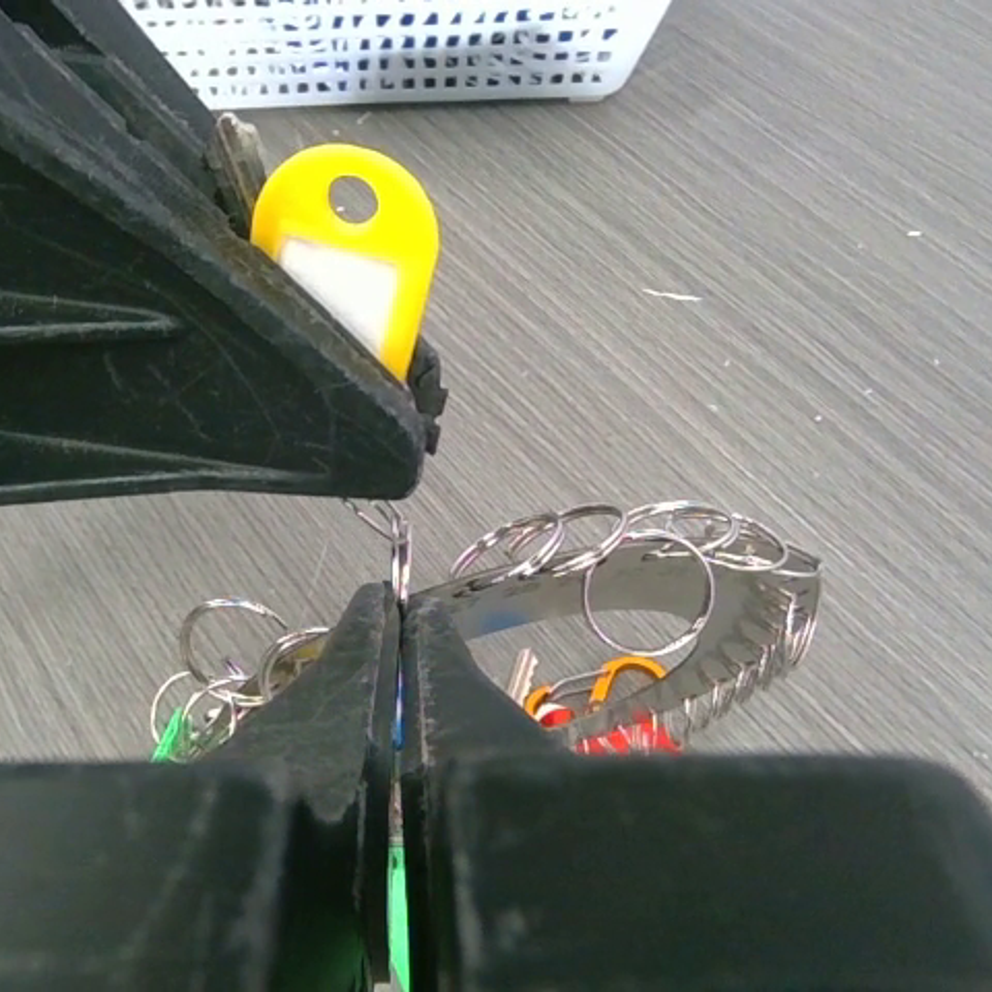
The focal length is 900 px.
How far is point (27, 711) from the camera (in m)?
0.304
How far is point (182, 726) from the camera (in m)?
0.295
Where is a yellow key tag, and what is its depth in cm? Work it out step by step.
Location: (360, 263)
Edge pixels: (284, 164), (427, 298)
Span in the image = √((427 - 284)² + (298 - 164)²) = 196 px
Real span ≈ 2.2 cm
Depth = focal length · real span / span in the image = 900 · 2.2 / 196 = 10.1 cm
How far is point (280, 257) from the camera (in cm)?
10.6
